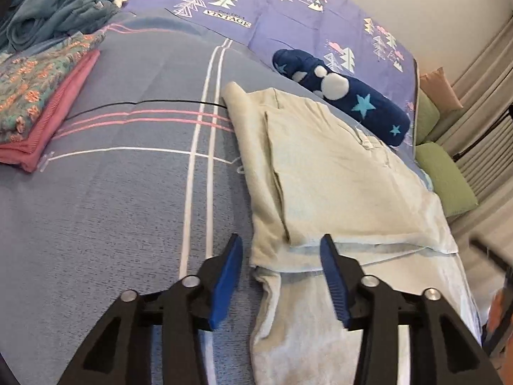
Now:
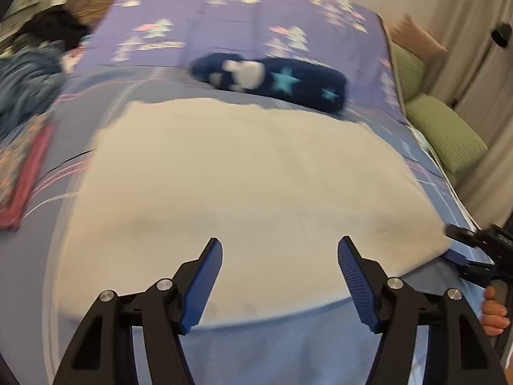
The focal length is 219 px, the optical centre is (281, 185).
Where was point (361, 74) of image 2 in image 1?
hidden
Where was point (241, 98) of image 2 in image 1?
[334, 110]
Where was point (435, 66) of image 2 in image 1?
[448, 120]
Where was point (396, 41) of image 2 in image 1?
[423, 88]
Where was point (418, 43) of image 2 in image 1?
[441, 95]
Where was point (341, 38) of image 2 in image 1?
[381, 71]
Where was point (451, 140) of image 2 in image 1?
[449, 189]
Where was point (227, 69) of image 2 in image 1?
[318, 74]
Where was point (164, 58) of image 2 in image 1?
[231, 32]
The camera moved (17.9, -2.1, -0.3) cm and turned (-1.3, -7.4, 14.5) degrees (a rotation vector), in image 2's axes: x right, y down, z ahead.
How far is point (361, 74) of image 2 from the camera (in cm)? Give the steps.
Same point in image 1: hidden, so can't triangulate
Estimated depth ≈ 87.9 cm
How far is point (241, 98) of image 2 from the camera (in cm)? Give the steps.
Same point in image 1: (334, 110)
Lens distortion: too large to triangulate
Estimated depth ≈ 38.1 cm
